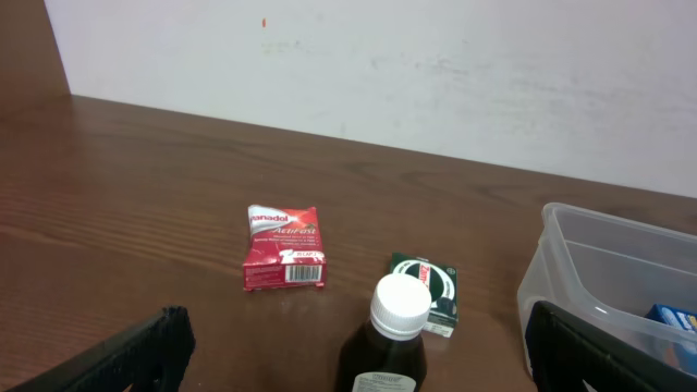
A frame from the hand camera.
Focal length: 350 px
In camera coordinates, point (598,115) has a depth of 21.3 in.
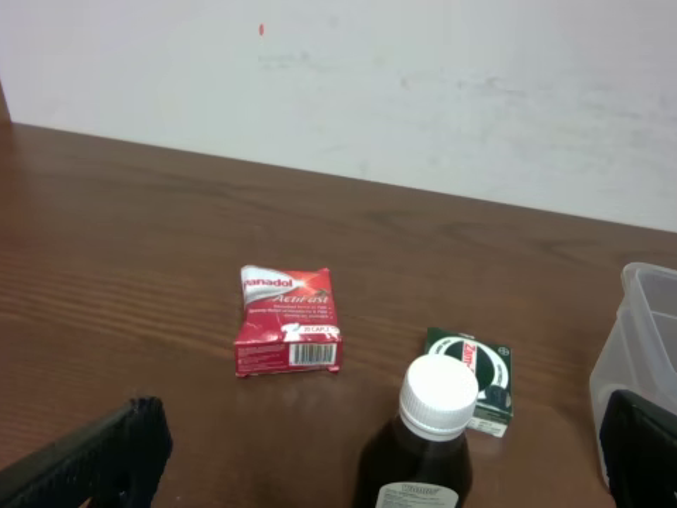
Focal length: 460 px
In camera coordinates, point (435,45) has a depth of 19.9 in.
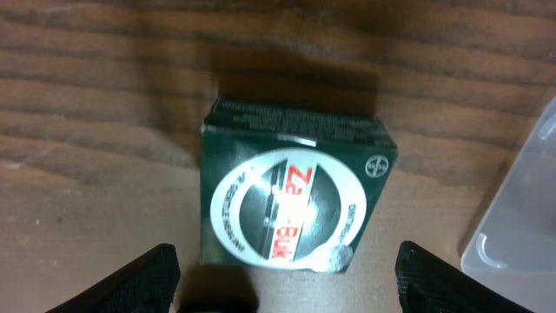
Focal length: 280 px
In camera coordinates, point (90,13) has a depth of 3.6 in.
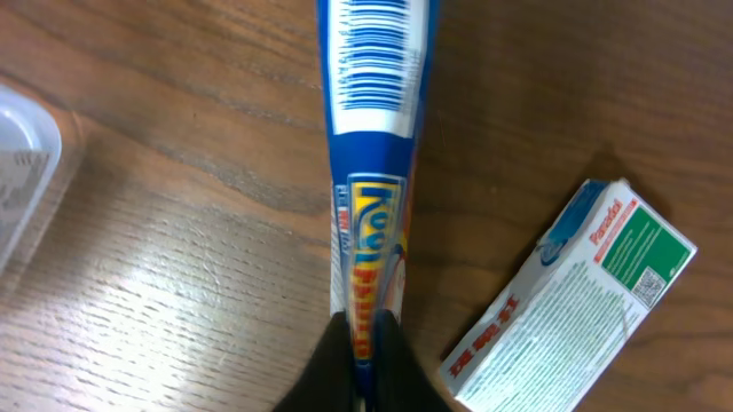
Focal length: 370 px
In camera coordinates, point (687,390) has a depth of 8.0 in.
